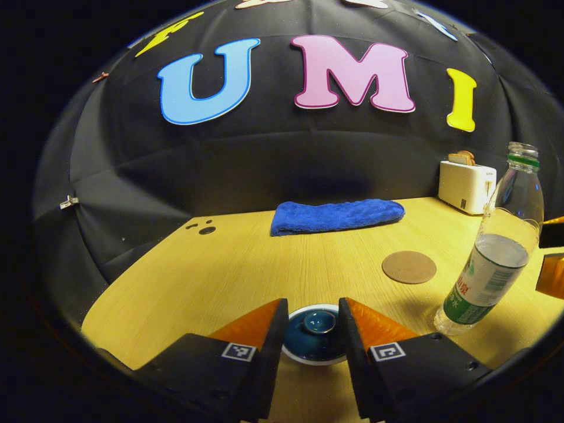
<question>For my depth test, please say which of the yellow wooden counter near (x=214, y=277) and the round brown coaster near (x=409, y=267) is the farther object. Format: JSON</question>
<answer>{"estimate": "yellow wooden counter"}</answer>
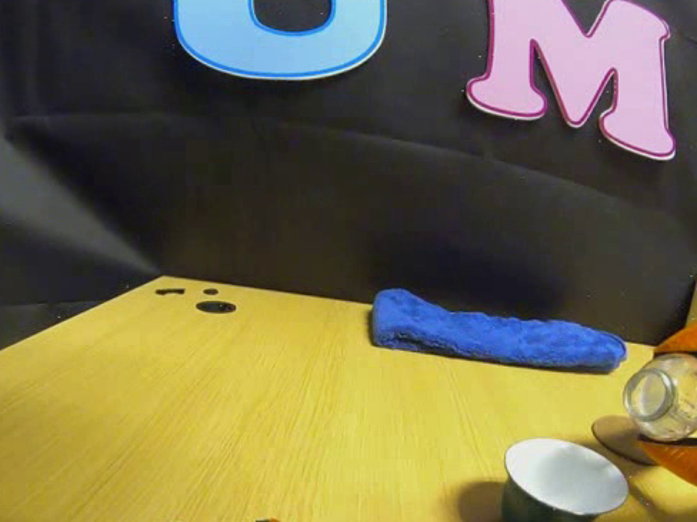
<question>For my depth test, please say which of the table near (x=94, y=411) and the teacup near (x=559, y=492) is the farther object. Format: JSON</question>
<answer>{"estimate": "table"}</answer>
